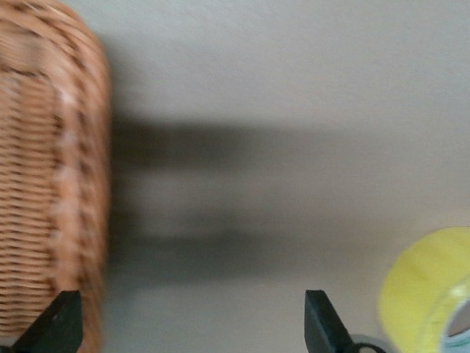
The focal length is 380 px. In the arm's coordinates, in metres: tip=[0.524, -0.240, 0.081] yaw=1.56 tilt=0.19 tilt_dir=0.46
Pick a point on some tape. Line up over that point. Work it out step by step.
Tape: at (455, 264)
Where the gripper would land: (190, 219)
Offset right in the picture ≈ 0.164 m
Offset up in the picture ≈ -0.027 m
Picture right, in the arm's axes = (cos(yaw), sin(yaw)) = (cos(1.56), sin(1.56)) = (0.011, 1.000)
Picture up, in the arm's axes = (-sin(yaw), cos(yaw)) = (-1.000, 0.011)
Move = offset right · picture right + offset up · picture up = 0.164 · (0.011, 1.000) + (-0.027) · (-1.000, 0.011) = (0.029, 0.164) m
New position = tip + move = (0.524, -0.240) + (0.029, 0.164) = (0.553, -0.076) m
Length of the move = √(0.029² + 0.164²) = 0.167 m
Lined up to begin with (within 0.02 m)? 0.167 ≥ 0.02, so no
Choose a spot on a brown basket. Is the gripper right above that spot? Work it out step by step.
Brown basket: at (6, 88)
Where the gripper would land: (190, 219)
Offset right in the picture ≈ -0.100 m
Offset up in the picture ≈ 0.085 m
Picture right, in the arm's axes = (cos(yaw), sin(yaw)) = (cos(1.56), sin(1.56)) = (0.011, 1.000)
Picture up, in the arm's axes = (-sin(yaw), cos(yaw)) = (-1.000, 0.011)
Move = offset right · picture right + offset up · picture up = -0.100 · (0.011, 1.000) + 0.085 · (-1.000, 0.011) = (-0.086, -0.099) m
New position = tip + move = (0.524, -0.240) + (-0.086, -0.099) = (0.438, -0.339) m
Length of the move = √((-0.086)² + (-0.099)²) = 0.131 m
Lined up (within 0.02 m)? 0.131 ≥ 0.02, so no
